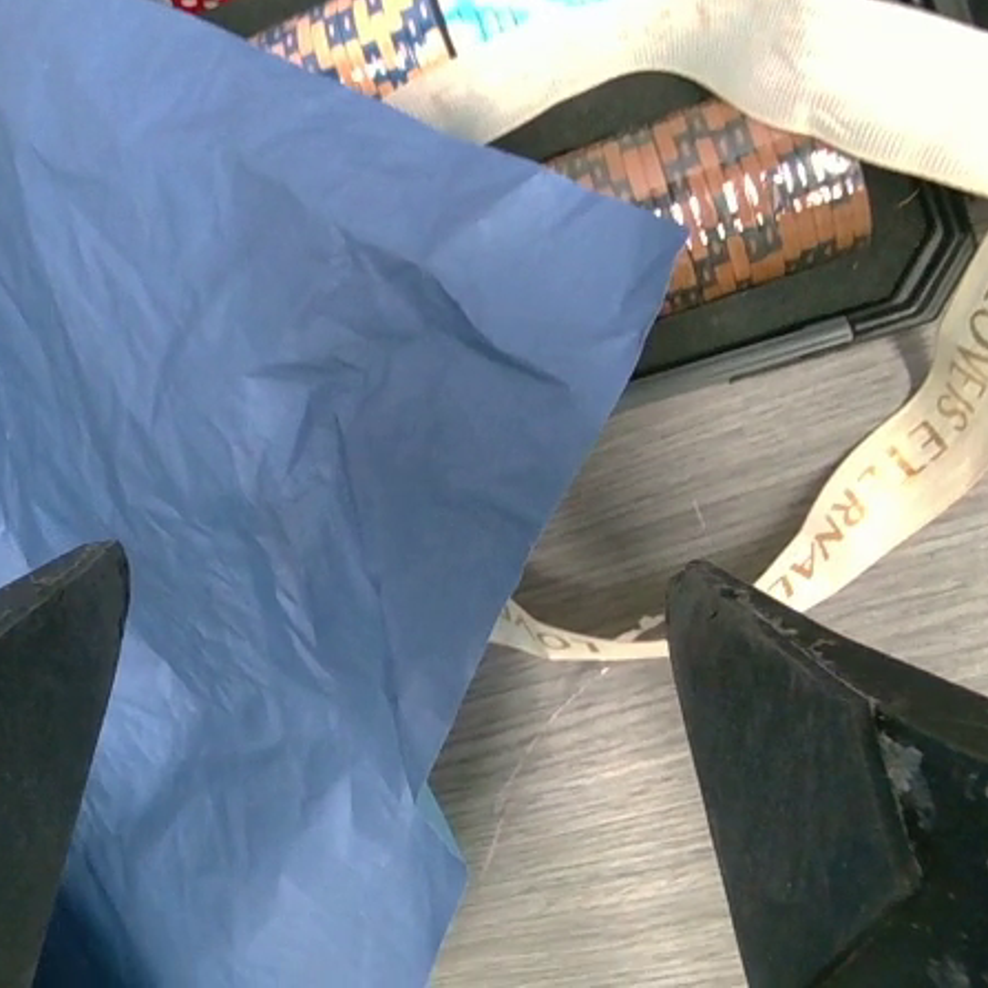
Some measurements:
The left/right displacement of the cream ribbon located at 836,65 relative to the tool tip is 7.8 cm right.
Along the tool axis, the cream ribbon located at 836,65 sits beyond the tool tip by 7.8 cm.
